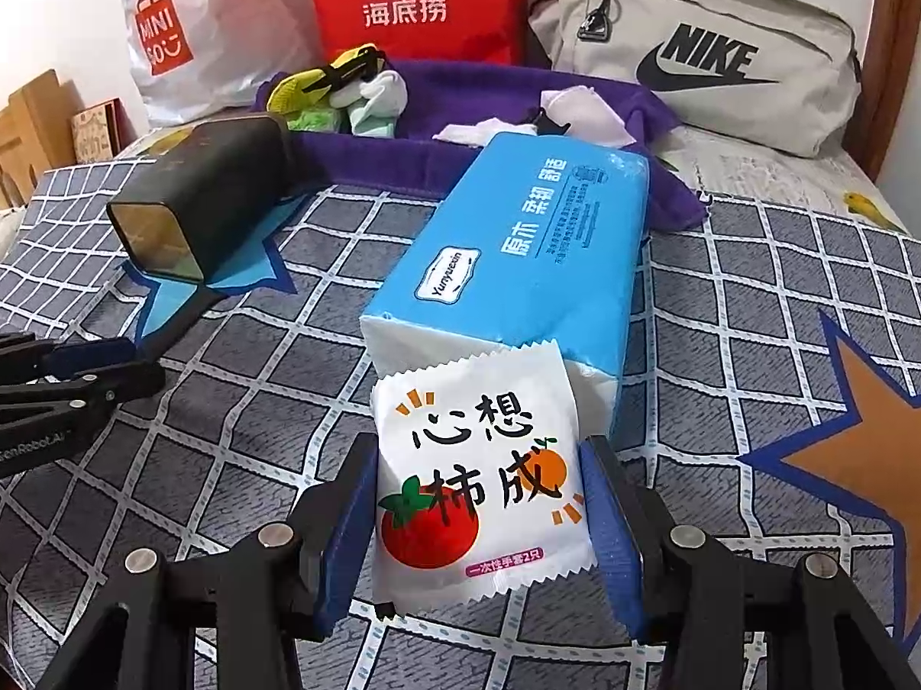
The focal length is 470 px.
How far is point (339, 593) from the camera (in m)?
0.069
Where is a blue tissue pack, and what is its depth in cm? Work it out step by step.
Location: (529, 252)
Endpoints: (413, 242), (631, 300)
Size in the image = √((631 - 413)² + (300 - 242)²) = 226 px
Physical size ≈ 8.3 cm
Distance = focal length · physical size / size in the image = 470 · 8.3 / 226 = 17.3 cm
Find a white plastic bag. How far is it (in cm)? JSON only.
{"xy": [211, 28], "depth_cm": 36.9}
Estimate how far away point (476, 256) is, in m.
0.165
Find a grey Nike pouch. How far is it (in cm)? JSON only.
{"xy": [749, 62], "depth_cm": 34.0}
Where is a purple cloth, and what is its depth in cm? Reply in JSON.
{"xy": [444, 90], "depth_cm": 43.6}
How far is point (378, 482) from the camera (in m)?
0.105
